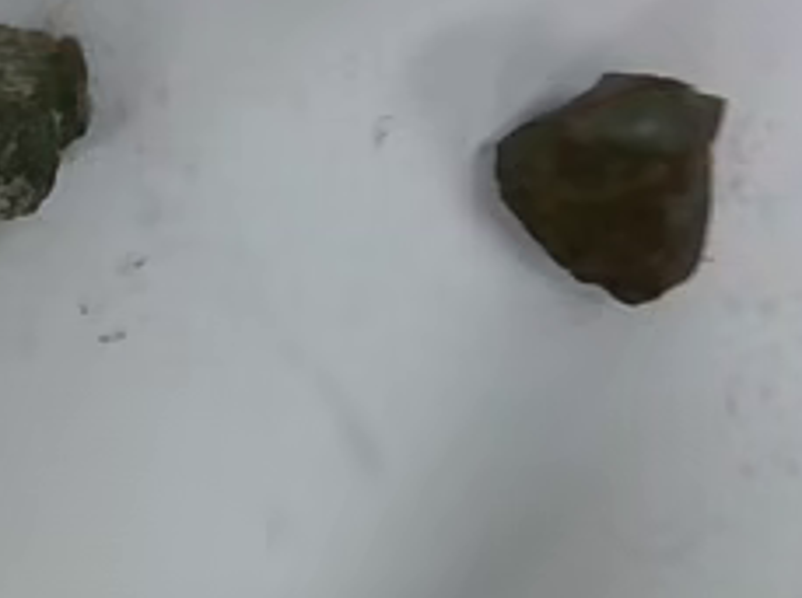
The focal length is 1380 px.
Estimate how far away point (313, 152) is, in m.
0.17
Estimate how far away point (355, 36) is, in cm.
16.2
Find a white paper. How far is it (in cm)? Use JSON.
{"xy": [253, 564], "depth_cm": 18.0}
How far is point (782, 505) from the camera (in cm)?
18.0
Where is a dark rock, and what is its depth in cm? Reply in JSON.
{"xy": [604, 176], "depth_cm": 14.9}
